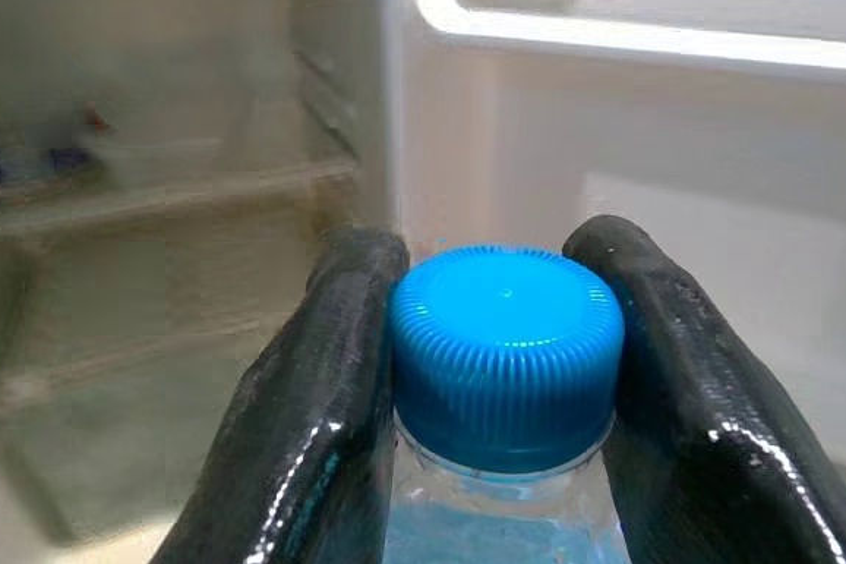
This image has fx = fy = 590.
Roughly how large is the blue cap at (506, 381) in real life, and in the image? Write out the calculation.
Physical size: about 3.0 cm
Edge pixels: (506, 248), (506, 472)
Size in pixels = 472 - 248 = 224 px
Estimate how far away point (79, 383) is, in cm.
56.5
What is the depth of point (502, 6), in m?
0.32
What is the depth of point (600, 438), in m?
0.07
